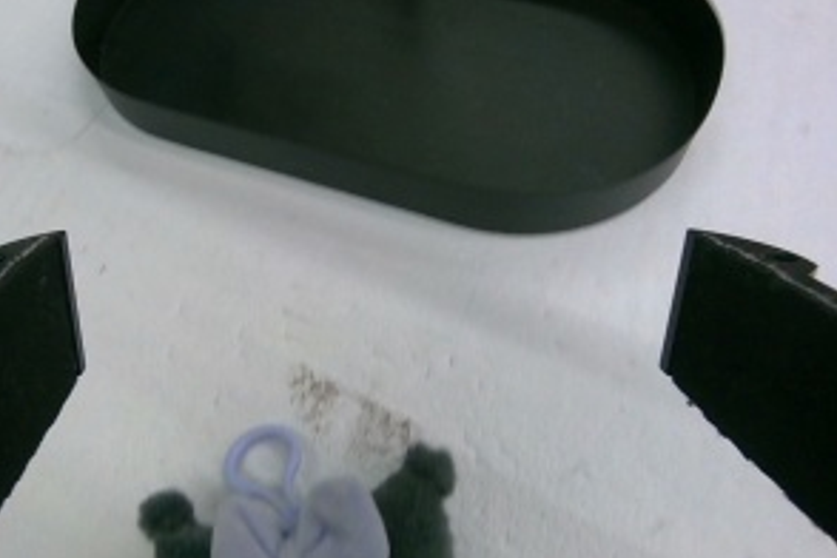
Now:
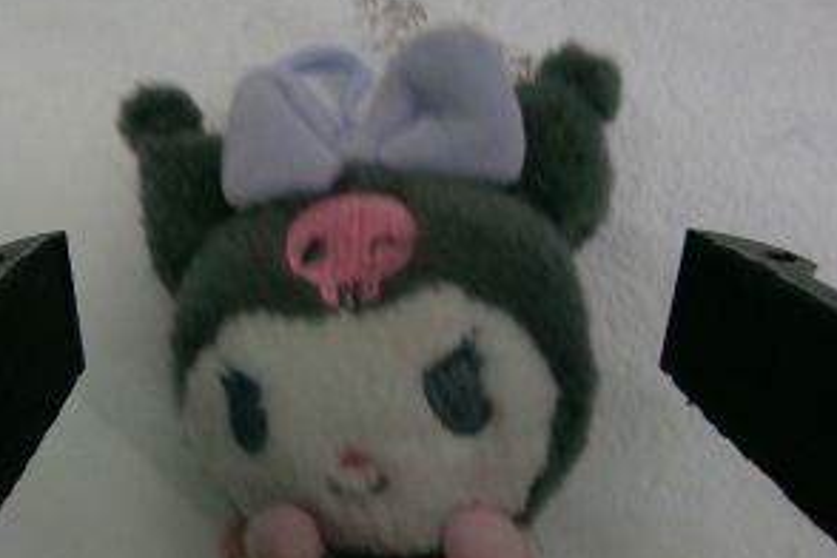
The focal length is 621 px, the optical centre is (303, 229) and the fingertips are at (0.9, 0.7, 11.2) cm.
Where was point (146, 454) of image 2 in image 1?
out of view
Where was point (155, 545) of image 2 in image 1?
out of view
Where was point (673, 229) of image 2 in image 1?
[511, 547]
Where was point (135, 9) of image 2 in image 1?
[137, 395]
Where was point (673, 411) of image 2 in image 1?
out of view
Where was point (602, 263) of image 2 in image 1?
out of view
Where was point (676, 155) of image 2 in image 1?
[507, 489]
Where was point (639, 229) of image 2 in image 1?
[489, 548]
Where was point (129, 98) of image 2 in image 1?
[145, 503]
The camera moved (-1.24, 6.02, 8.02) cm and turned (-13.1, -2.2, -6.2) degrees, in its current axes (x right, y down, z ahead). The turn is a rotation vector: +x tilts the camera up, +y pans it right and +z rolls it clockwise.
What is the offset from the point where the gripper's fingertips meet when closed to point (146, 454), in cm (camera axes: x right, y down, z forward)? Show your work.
Same point in image 1: out of view, so can't triangulate
Depth ~ 13.1 cm
Right of the camera = (x - centre x) * depth / focal length = (146 - 303) * 13.1 / 621 = -3.3 cm
Down from the camera = (y - centre y) * depth / focal length = (454 - 229) * 13.1 / 621 = 4.7 cm
Offset = (right, down, depth) - fingertips = (-3.3, 4.7, 13.1) - (0.9, 0.7, 11.2) = (-4.2, 4.0, 1.9) cm
If I closed now, would that point be between the fingertips? no
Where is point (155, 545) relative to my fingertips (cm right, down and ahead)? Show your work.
Same point in image 1: out of view, so can't triangulate
Depth ~ 12.5 cm
Right of the camera = (x - centre x) * depth / focal length = (155 - 303) * 12.5 / 621 = -3.0 cm
Down from the camera = (y - centre y) * depth / focal length = (545 - 229) * 12.5 / 621 = 6.4 cm
Offset = (right, down, depth) - fingertips = (-3.0, 6.4, 12.5) - (0.9, 0.7, 11.2) = (-3.9, 5.7, 1.3) cm
If I closed now, would that point be between the fingertips? no
